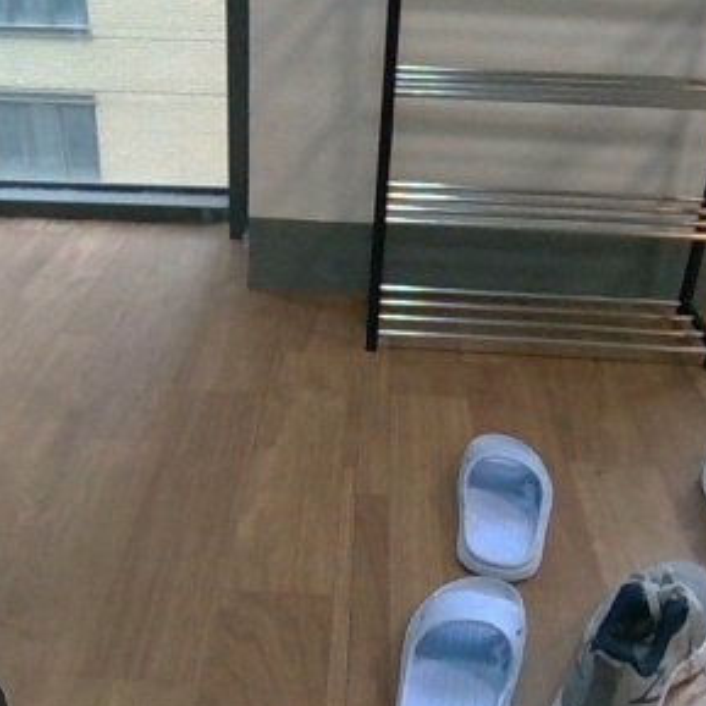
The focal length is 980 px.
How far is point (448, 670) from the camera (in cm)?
82.2
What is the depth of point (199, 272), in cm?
168.4
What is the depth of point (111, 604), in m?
0.91
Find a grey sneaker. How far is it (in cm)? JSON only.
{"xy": [646, 643], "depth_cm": 74.7}
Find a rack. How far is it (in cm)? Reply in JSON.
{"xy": [409, 313], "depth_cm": 151.8}
